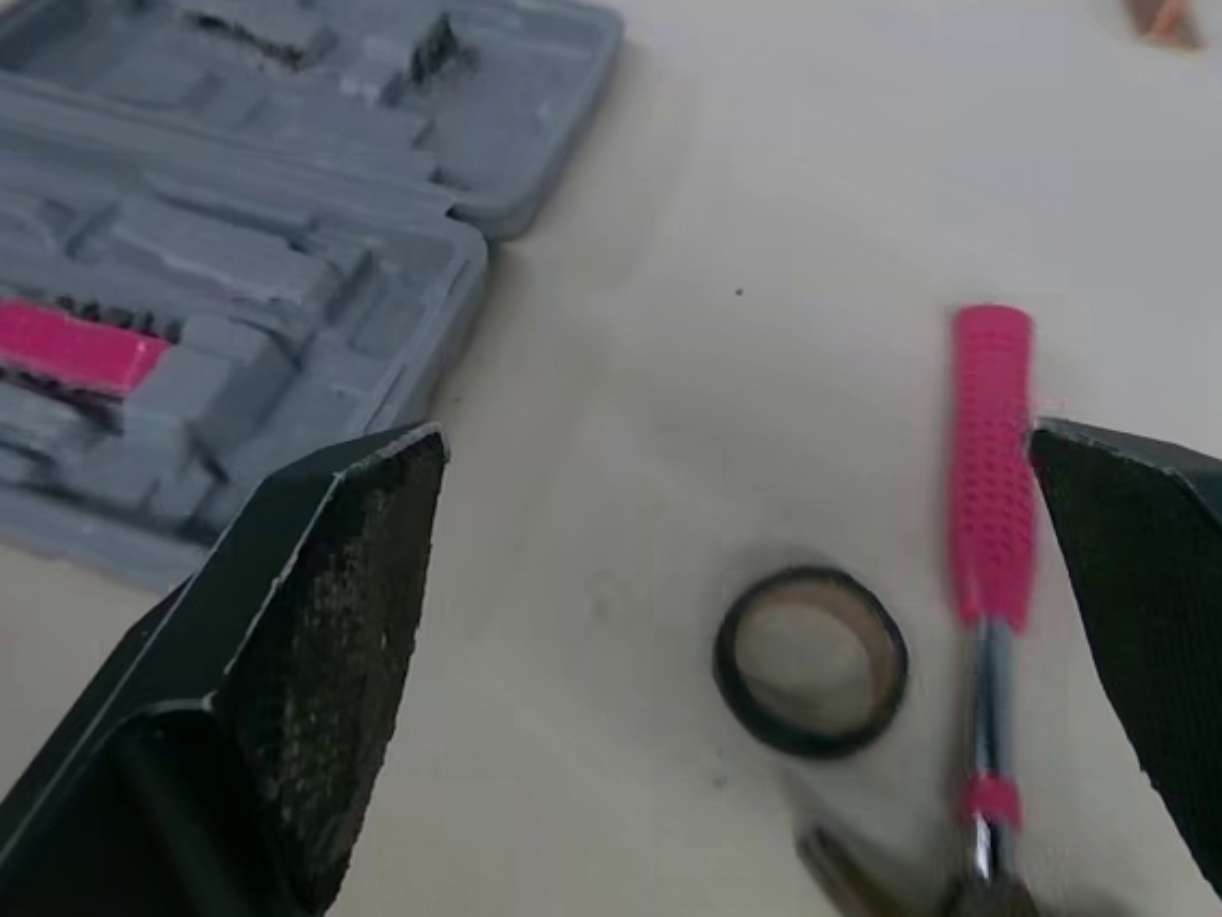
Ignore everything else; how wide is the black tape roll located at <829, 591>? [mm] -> roughly 42 mm
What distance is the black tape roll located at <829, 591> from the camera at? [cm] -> roughly 19.8 cm
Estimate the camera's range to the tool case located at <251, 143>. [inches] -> roughly 10.7 in
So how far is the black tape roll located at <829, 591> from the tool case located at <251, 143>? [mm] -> roughly 224 mm
